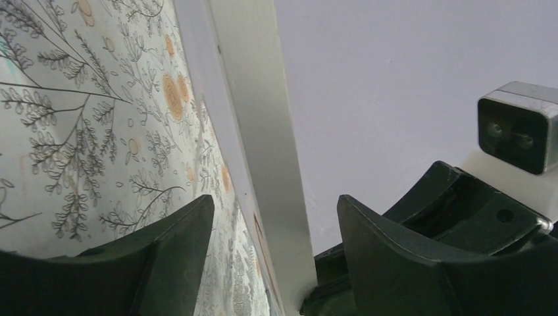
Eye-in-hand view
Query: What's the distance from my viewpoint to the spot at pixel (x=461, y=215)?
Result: It's 6.6 in away.
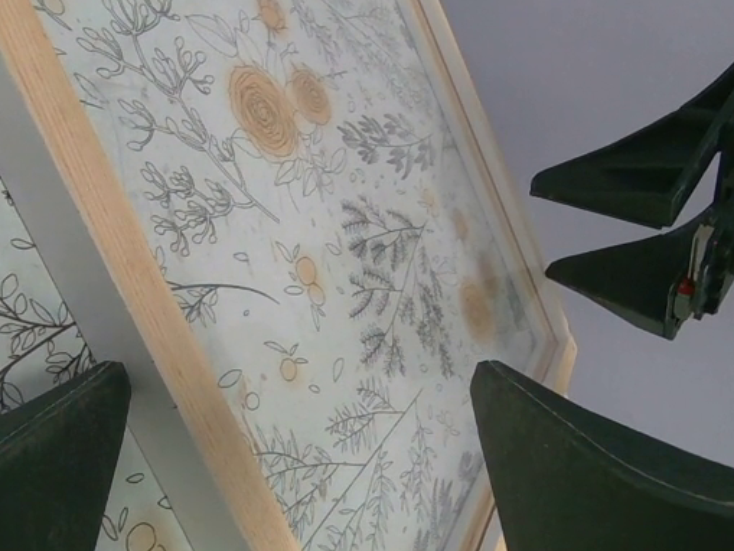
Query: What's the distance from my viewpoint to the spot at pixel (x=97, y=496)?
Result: It's 4.7 in away.
